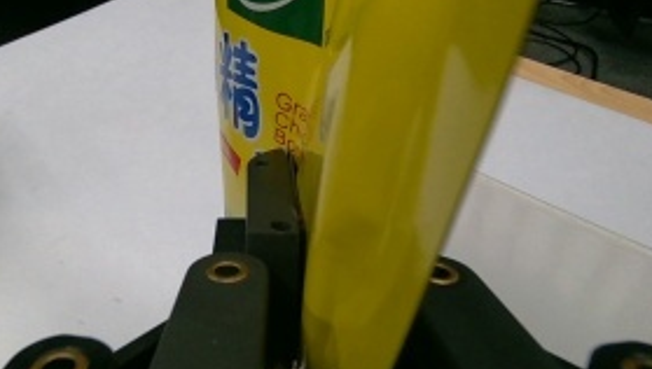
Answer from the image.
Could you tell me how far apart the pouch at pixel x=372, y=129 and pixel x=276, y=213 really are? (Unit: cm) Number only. 4
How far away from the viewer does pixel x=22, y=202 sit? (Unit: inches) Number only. 13
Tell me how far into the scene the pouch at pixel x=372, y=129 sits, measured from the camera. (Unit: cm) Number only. 6
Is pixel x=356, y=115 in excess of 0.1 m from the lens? no
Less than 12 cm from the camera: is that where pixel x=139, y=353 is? yes
